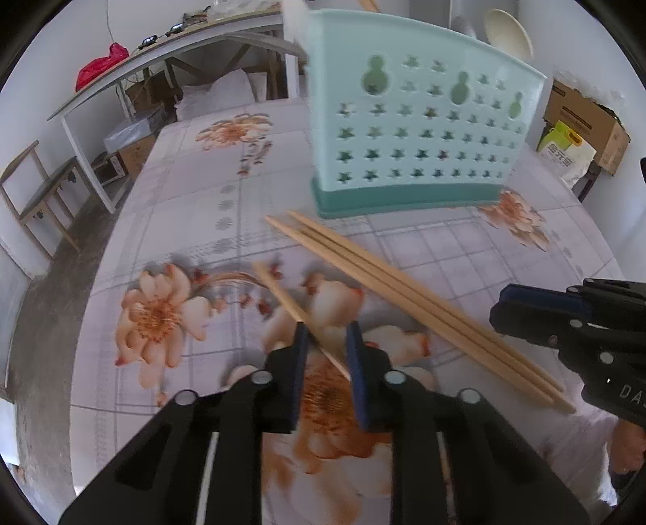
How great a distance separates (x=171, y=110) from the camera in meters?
1.013

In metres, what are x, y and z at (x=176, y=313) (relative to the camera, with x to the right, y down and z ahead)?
(-0.094, 0.027, 0.137)

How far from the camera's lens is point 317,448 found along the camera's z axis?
94 mm

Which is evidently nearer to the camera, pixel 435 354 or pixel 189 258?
pixel 435 354

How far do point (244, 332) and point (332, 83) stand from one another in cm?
14.3

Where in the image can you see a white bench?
(161, 54)

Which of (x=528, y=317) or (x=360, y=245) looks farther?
(x=360, y=245)

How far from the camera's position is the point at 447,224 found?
0.177m

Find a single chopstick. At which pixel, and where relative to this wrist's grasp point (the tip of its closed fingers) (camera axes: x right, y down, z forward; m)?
(278, 290), offset (-0.026, -0.024, 0.015)

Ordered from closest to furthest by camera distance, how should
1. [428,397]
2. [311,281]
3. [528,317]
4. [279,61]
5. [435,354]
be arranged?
[428,397], [528,317], [435,354], [311,281], [279,61]

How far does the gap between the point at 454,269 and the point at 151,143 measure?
1.315 m

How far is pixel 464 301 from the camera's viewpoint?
13.7cm

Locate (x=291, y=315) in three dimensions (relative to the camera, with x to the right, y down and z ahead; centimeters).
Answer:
(-1.8, 2.4, 13.6)

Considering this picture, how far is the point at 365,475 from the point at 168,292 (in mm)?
161

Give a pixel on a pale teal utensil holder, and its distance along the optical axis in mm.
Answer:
(419,132), 133 mm

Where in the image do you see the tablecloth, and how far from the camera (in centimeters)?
[182,194], 21.0 centimeters

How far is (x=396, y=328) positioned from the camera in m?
0.130

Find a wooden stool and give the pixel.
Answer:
(40, 194)

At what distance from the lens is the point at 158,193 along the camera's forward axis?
217 millimetres

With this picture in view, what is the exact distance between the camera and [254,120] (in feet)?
0.992

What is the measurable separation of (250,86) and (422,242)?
139.2 centimetres

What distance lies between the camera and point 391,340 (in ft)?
0.414
